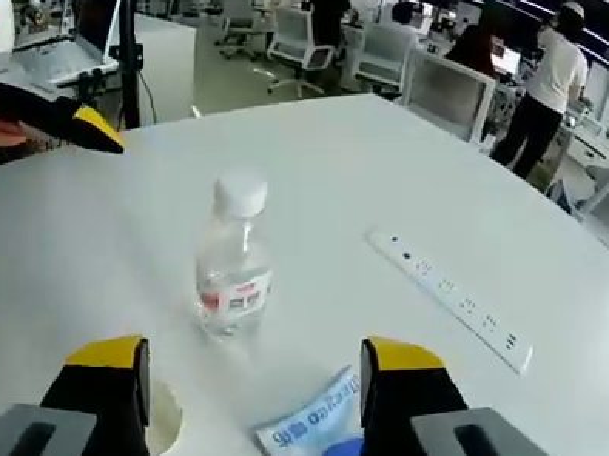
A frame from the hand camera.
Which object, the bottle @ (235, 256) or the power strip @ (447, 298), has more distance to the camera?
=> power strip
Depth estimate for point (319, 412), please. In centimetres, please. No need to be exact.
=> 24
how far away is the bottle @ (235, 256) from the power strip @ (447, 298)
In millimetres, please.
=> 305
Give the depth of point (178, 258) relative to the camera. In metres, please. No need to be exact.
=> 0.35
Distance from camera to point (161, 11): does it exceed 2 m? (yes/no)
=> Yes.
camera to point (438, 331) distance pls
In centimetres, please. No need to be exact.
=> 35
